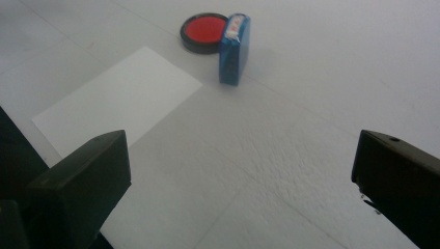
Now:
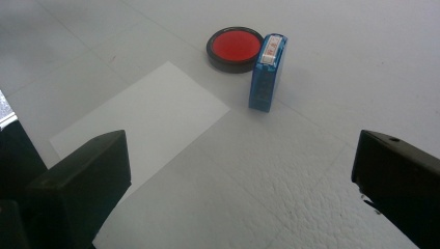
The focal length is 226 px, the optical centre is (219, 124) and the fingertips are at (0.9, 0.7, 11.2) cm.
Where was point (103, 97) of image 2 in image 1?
[82, 79]
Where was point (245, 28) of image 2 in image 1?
[215, 14]
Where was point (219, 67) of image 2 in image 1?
[192, 49]
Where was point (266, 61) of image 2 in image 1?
[230, 36]
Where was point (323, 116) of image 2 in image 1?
[285, 87]
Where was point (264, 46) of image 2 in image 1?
[228, 24]
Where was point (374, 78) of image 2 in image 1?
[330, 54]
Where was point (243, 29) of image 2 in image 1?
[213, 15]
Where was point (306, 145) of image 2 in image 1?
[271, 112]
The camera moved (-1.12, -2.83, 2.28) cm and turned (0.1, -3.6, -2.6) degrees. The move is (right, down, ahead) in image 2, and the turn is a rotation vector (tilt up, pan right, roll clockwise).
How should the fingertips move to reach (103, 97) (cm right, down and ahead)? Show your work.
Same point in image 1: (82, 79)
Lens distortion: small
With the camera's turn undone = (82, 79) rotated by (-0.1, 3.6, 2.6) degrees = (103, 75)
Shift in y = 75 - 97 = -22 px
Pixels from centre = 75 - 124 = -49 px
Depth = (focal length · move down - pixels from centre · move ahead) / shift = (226 · (-2.83) - (-49) · 2.28) / (-22) = (-639.58 - (-111.72)) / (-22) = -527.86 / (-22) = 24.0 cm
Right of the camera = (x - centre x) · depth / focal length = (103 - 219) · 24.0 / 226 = -12.3 cm
Down from the camera = (y - centre y) · depth / focal length = (97 - 124) · 24.0 / 226 = -2.9 cm
From the fingertips = (right, down, depth) - fingertips = (-12.3, -2.9, 24.0) - (0.9, 0.7, 11.2) = (-13.2, -3.6, 12.8) cm
Would the fingertips close on that exact spot? no
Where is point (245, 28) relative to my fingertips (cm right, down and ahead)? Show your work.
Same point in image 1: (215, 14)
Lens distortion: small, but the shift is too small to rely on once the turn is undone
Estimated depth ≈ 27.5 cm
Right of the camera = (x - centre x) · depth / focal length = (245 - 219) · 27.5 / 226 = 3.2 cm
Down from the camera = (y - centre y) · depth / focal length = (28 - 124) · 27.5 / 226 = -11.7 cm
From the fingertips = (right, down, depth) - fingertips = (3.2, -11.7, 27.5) - (0.9, 0.7, 11.2) = (2.3, -12.4, 16.3) cm
Would the fingertips close on that exact spot? no
